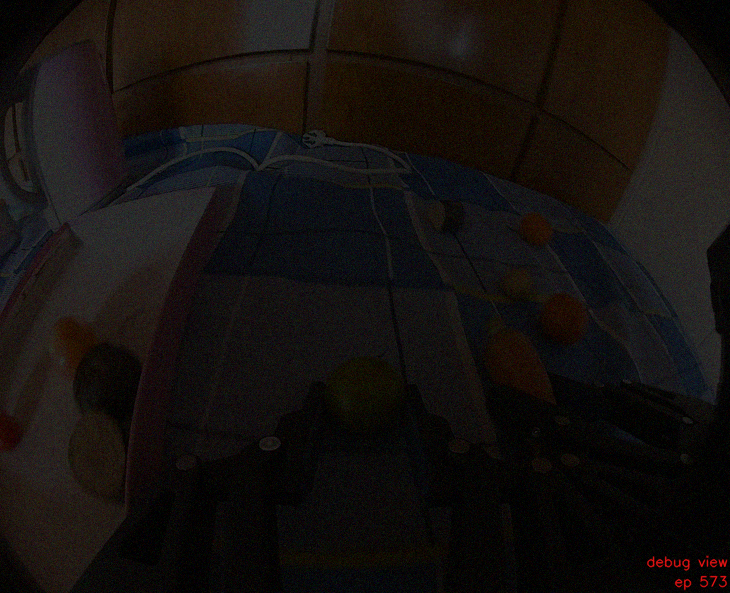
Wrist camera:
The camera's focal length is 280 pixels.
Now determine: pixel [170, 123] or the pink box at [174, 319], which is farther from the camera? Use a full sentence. As for pixel [170, 123] and the pink box at [174, 319], the farther away is pixel [170, 123].
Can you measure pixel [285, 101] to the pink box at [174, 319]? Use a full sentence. Between pixel [285, 101] and the pink box at [174, 319], the distance is 39.1 centimeters.
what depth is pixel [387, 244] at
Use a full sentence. Relative to the camera, pixel [387, 244] sits at a depth of 21.7 centimeters.
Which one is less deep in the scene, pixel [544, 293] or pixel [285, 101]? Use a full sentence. Comparing how far pixel [544, 293] and pixel [285, 101] are from the camera, the nearer is pixel [544, 293].
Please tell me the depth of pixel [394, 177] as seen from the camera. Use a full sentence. The depth at pixel [394, 177] is 30.2 centimeters.
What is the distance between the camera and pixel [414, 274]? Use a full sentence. The distance from the camera to pixel [414, 274] is 19.6 centimeters.
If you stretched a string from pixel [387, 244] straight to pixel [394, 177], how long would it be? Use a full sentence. The estimated distance from pixel [394, 177] to pixel [387, 244] is 13.9 centimeters.
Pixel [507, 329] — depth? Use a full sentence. Pixel [507, 329] has a depth from the camera of 14.5 centimeters.
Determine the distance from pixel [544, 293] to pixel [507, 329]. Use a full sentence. The straight-line distance between pixel [544, 293] and pixel [507, 329] is 11.1 centimeters.
